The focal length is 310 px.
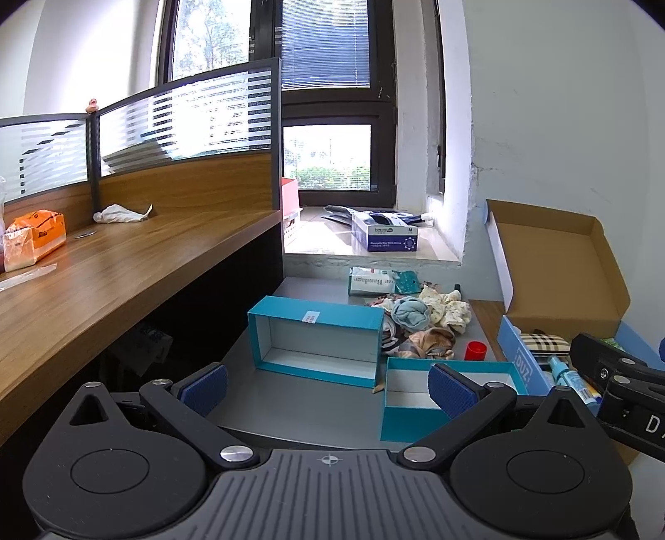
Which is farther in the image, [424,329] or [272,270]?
[272,270]

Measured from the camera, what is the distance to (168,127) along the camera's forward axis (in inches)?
24.32

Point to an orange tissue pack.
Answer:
(35,241)

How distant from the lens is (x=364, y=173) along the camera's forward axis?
1482 millimetres

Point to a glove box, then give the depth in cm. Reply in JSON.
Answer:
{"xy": [385, 237], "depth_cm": 72.3}

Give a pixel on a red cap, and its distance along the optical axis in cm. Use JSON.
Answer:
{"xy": [476, 351], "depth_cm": 38.6}

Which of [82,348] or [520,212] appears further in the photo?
[520,212]

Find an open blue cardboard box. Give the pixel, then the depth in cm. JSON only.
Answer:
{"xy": [561, 270], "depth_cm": 52.8}

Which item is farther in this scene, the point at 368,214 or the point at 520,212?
the point at 368,214

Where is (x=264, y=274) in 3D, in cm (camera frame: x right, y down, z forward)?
(-14.6, -3.6, 68.4)

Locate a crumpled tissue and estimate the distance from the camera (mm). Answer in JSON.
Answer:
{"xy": [119, 214], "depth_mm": 655}

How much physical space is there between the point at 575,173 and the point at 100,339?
0.891m

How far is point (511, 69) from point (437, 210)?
58.3 centimetres

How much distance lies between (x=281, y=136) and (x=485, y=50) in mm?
505

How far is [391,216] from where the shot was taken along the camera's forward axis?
0.876 m

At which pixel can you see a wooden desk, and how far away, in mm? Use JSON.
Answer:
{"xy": [125, 266], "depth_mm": 328}

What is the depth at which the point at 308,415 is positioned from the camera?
1.101 ft

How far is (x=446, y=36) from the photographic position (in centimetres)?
62.5

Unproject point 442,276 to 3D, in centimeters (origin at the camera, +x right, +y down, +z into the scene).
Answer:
(26.1, -3.4, 68.8)

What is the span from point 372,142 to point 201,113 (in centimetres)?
99.5

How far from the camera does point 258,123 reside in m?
0.583

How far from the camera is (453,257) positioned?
0.708m

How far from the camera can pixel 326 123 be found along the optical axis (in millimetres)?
1396
